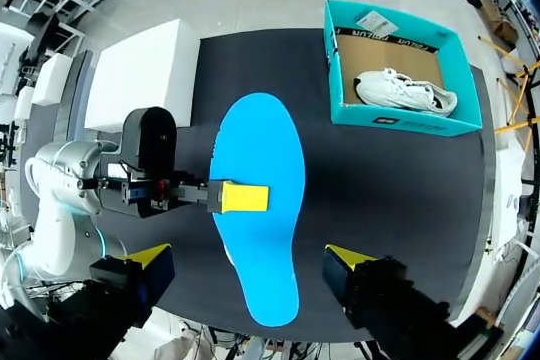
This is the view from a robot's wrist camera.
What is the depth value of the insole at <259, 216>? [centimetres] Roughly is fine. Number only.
18
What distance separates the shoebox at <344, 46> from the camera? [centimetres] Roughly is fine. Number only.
47
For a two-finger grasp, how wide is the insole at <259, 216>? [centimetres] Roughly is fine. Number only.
8
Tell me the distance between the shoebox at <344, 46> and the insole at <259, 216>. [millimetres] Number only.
556
